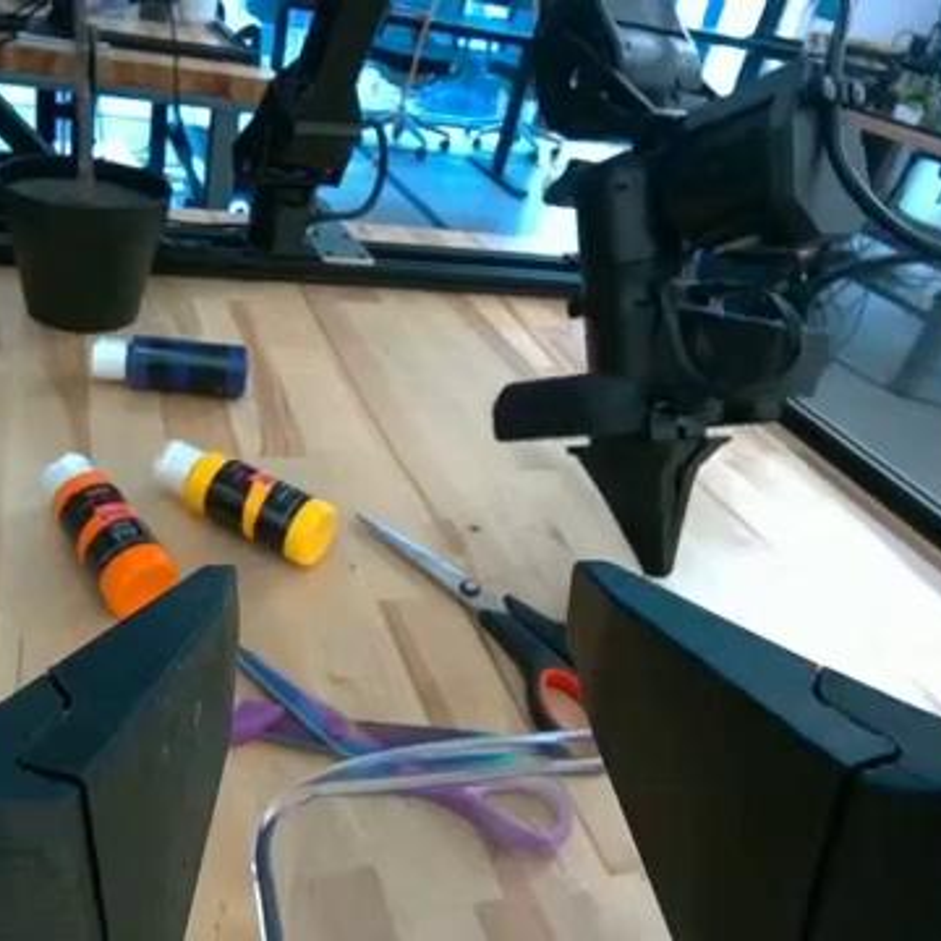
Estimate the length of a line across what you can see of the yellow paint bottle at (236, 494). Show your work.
Real size ≈ 9.9 cm
Opposite edges: (161, 457), (329, 541)
Size in pixels = √((329 − 161)² + (541 − 457)²) = 188 px
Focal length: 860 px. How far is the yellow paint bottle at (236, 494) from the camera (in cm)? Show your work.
Depth = focal length × real size / size in pixels = 860 × 9.9 / 188 = 45.3 cm
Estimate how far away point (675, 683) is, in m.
0.09
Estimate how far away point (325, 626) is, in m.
0.40
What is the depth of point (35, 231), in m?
0.56
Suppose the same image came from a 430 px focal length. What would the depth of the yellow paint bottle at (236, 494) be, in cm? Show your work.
Depth = focal length × real size / size in pixels = 430 × 9.9 / 188 = 22.6 cm
